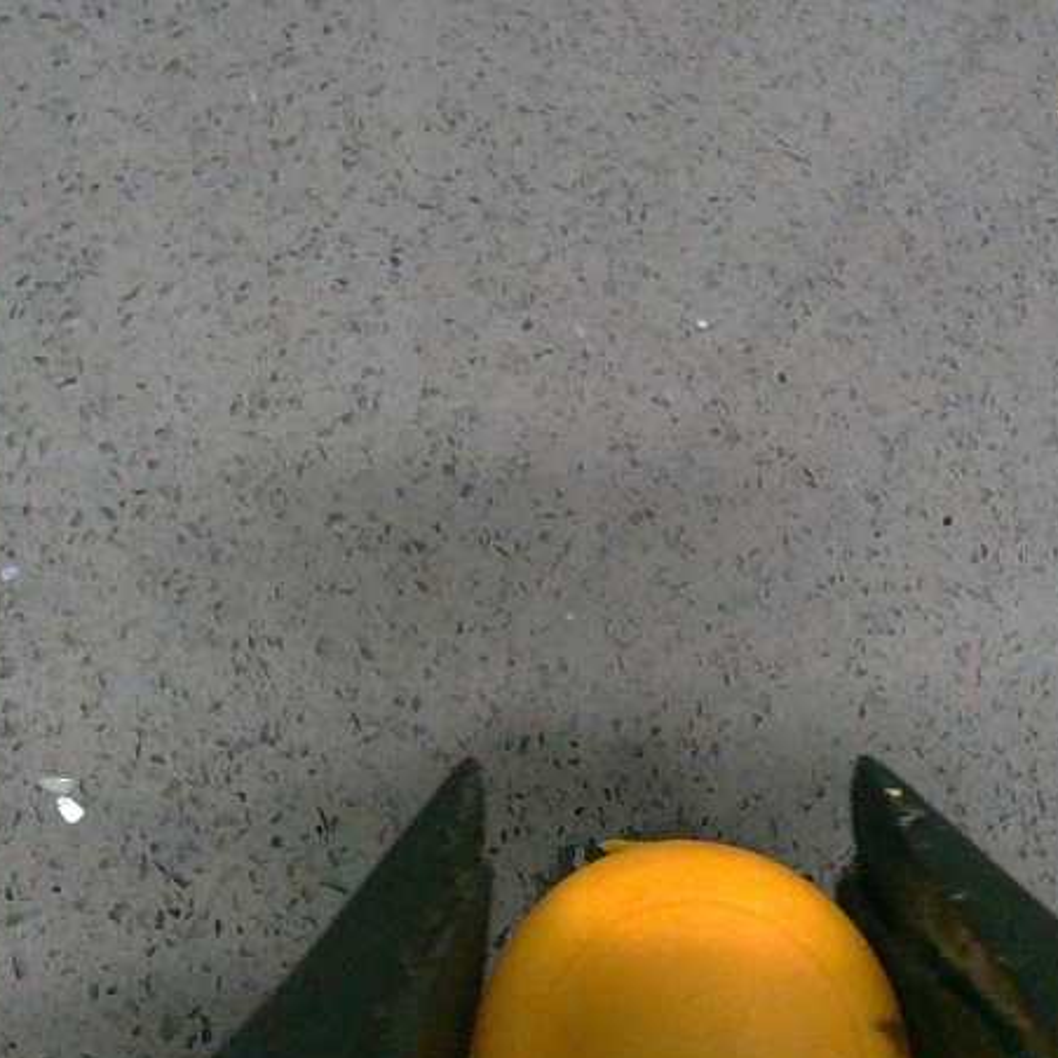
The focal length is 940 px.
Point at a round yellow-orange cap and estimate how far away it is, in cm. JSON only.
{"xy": [686, 986], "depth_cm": 7.7}
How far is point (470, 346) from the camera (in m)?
0.18
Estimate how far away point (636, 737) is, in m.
0.16
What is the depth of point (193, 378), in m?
0.17
